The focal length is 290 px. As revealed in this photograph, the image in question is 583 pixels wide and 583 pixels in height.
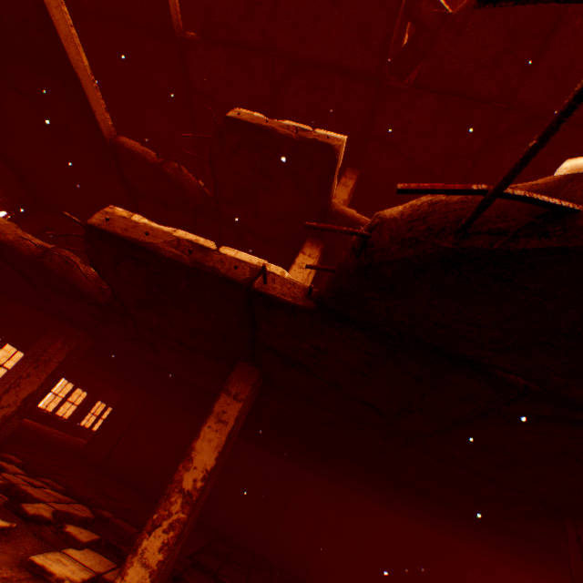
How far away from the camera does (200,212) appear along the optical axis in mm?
7020

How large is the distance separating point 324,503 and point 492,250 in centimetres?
1132

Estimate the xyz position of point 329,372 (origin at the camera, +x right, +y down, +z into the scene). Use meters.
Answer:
(0.45, 0.95, 3.44)

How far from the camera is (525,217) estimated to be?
3.56 ft

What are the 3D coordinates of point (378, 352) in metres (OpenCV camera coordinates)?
(0.82, 0.58, 2.75)

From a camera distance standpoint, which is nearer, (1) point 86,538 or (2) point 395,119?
(1) point 86,538

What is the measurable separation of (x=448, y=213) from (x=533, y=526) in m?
6.90

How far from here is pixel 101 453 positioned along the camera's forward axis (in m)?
10.2

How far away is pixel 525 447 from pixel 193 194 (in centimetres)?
696

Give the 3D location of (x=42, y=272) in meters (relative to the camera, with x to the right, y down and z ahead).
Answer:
(-4.28, -0.32, 5.01)

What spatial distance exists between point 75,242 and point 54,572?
11072 mm

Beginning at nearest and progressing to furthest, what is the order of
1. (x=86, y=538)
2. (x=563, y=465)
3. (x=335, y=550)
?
(x=563, y=465)
(x=86, y=538)
(x=335, y=550)

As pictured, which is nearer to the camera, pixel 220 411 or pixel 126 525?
pixel 220 411

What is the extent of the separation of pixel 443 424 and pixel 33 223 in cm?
1259

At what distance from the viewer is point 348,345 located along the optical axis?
287 cm

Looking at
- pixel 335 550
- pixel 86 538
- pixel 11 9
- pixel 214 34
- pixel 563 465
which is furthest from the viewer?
pixel 335 550

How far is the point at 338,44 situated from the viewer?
600 cm

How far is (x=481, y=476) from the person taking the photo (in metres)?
4.29

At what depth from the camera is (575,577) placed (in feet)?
11.9

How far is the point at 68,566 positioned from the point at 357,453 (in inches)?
188

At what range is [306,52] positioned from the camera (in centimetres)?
632

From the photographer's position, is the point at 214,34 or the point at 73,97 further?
the point at 214,34

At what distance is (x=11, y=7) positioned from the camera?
16.1 ft
